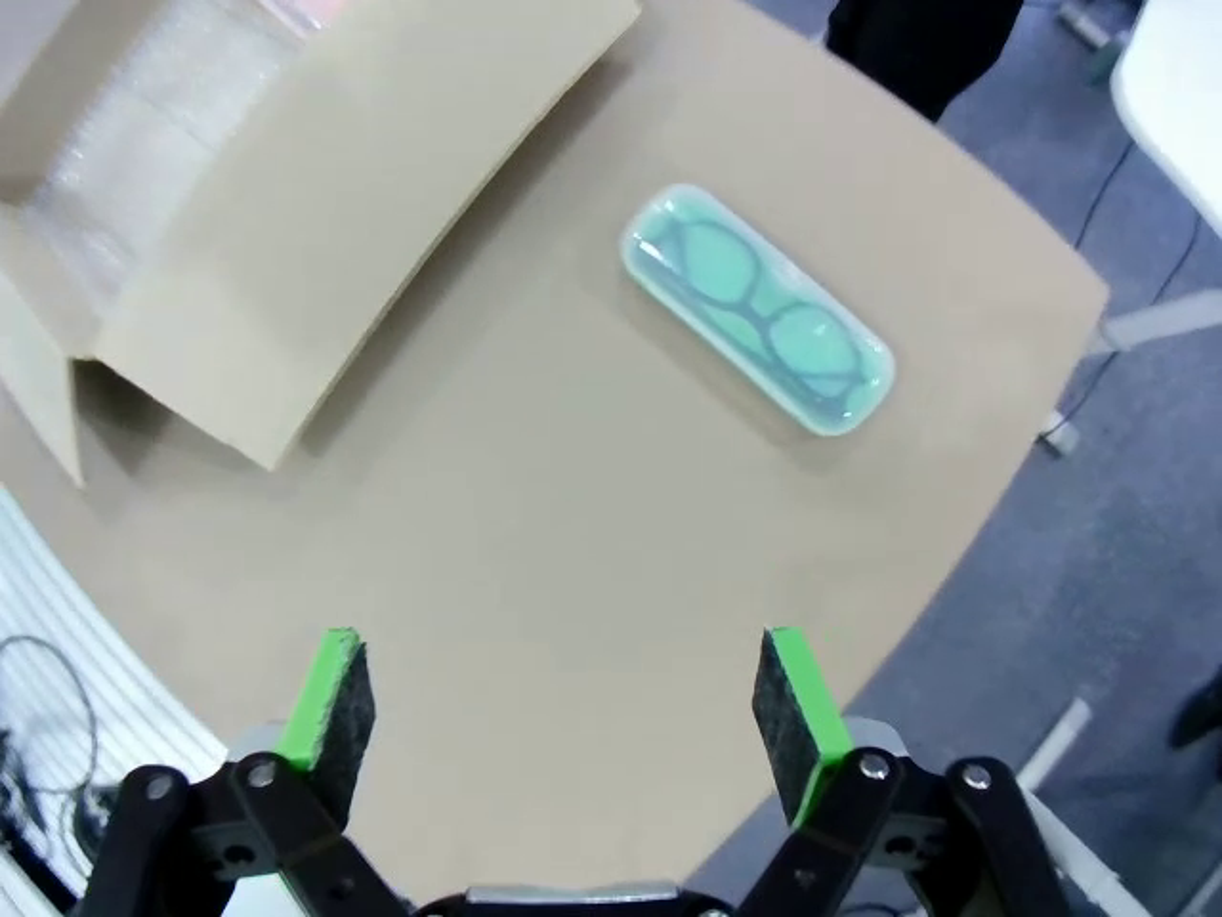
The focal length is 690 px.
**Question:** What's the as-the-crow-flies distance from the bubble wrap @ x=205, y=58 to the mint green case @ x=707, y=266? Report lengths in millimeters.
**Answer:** Estimated: 397 mm.

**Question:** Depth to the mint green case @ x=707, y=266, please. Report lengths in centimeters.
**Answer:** 35.0 cm from the camera.

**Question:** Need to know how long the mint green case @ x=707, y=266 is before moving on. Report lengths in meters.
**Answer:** Estimated 0.162 m.

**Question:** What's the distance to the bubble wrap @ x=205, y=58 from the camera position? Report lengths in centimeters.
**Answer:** Roughly 37.5 cm.

